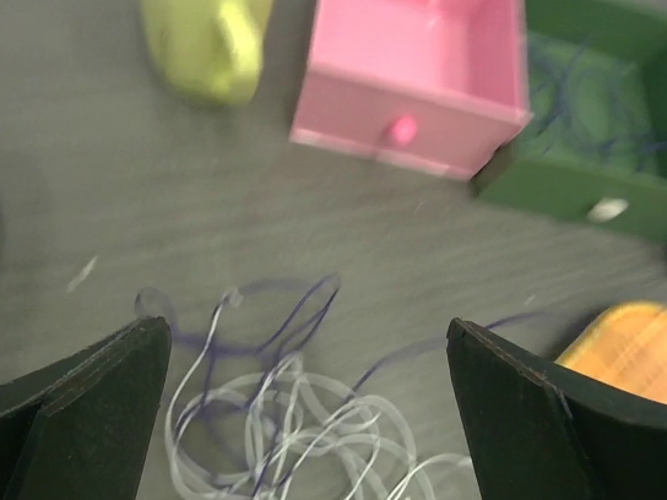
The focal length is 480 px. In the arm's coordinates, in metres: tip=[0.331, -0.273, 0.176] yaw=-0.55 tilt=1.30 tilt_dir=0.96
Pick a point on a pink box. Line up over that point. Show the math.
Pink box: pixel (411, 101)
Going straight down, the gripper lands at: (251, 406)
Error right in the image ≈ 0.086 m
Error up in the image ≈ 0.184 m
Image right, in the arm's axes = (cos(yaw), sin(yaw)) = (cos(-0.55), sin(-0.55)) = (0.853, -0.523)
Image up, in the arm's axes = (-sin(yaw), cos(yaw)) = (0.523, 0.853)
Move = error right * image right + error up * image up = 0.086 * (0.853, -0.523) + 0.184 * (0.523, 0.853) = (0.170, 0.112) m
Goal = tip + move = (0.331, -0.273) + (0.170, 0.112) = (0.501, -0.161) m
Length of the move = sqrt(0.170^2 + 0.112^2) = 0.204 m
Lined up before moving (within 0.02 m)? 0.204 >= 0.02, so no
